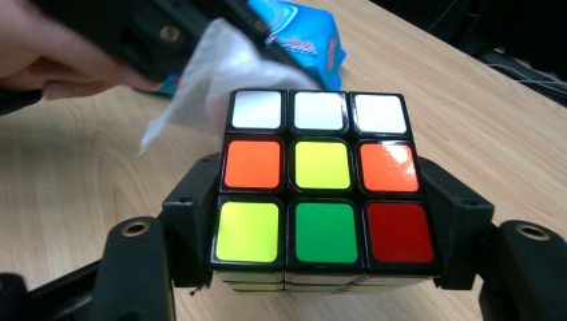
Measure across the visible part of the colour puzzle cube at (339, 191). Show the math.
Physical size ≈ 5.7 cm
Edges: (218, 191), (424, 191)
Apparent size = 424 - 218 = 206 px
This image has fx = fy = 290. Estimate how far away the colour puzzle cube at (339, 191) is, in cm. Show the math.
Depth = focal length · physical size / apparent size = 290 · 5.7 / 206 = 8.0 cm
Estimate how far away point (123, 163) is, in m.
0.225
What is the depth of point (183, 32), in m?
0.110
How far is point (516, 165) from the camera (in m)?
0.272
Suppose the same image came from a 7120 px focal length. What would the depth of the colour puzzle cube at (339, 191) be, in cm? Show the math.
Depth = focal length · physical size / apparent size = 7120 · 5.7 / 206 = 197.0 cm
